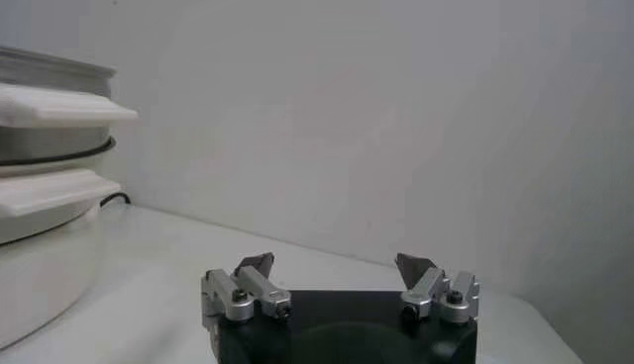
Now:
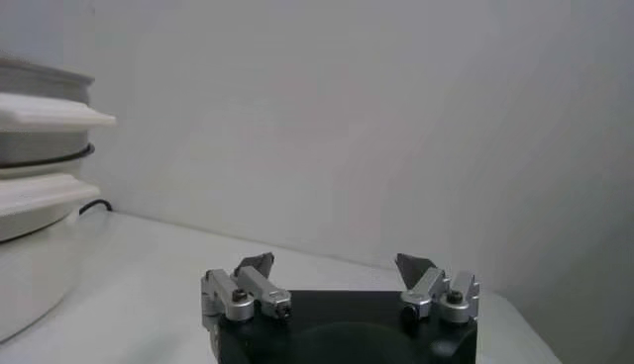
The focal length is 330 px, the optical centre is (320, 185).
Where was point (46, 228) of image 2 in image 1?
[65, 224]
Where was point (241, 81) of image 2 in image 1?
[259, 74]
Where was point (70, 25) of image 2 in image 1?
[88, 16]
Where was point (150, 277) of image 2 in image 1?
[166, 273]
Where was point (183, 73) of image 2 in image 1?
[201, 65]
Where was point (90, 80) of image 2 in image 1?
[112, 73]
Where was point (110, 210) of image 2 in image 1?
[129, 203]
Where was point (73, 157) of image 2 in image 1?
[93, 152]
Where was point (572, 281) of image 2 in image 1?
[601, 287]
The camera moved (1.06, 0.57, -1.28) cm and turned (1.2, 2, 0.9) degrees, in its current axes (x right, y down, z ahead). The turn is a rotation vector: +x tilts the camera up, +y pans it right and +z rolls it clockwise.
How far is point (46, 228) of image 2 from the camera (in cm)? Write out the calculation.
In image 1: (65, 224)
Lens distortion: small
Corrected for the turn = (65, 224) rotated by (-1.2, -2, -0.9) degrees = (46, 236)
Parallax in y = 236 − 228 = 8 px, too small to triangulate
Estimated depth ≈ 28.1 cm
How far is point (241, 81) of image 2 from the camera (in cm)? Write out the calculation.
In image 1: (259, 74)
Lens distortion: small
Corrected for the turn = (259, 74) rotated by (-1.2, -2, -0.9) degrees = (246, 82)
Parallax in x = 246 − 241 = 5 px, too small to triangulate
Estimated depth ≈ 51.2 cm
